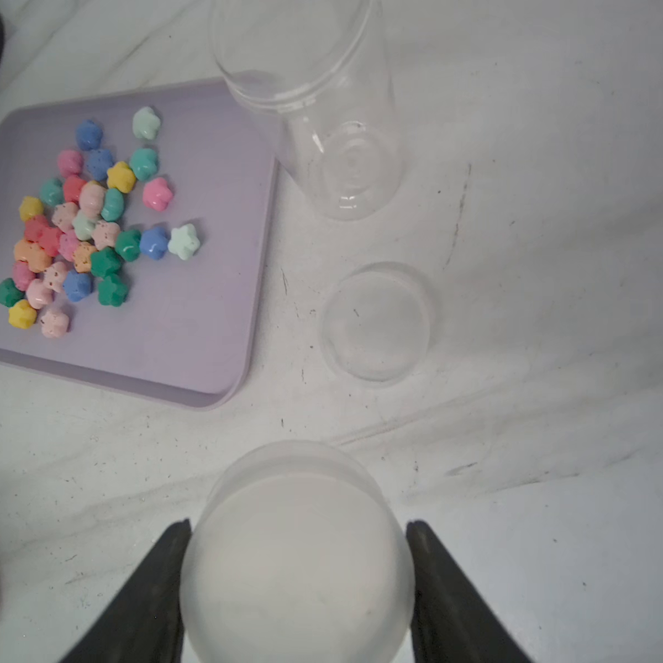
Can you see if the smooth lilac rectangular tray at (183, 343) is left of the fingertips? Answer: Yes
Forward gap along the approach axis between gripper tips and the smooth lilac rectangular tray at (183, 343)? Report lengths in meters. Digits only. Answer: 0.176
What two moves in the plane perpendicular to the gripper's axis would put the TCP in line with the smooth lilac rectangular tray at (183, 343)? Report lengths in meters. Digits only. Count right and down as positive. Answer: -0.086, 0.041
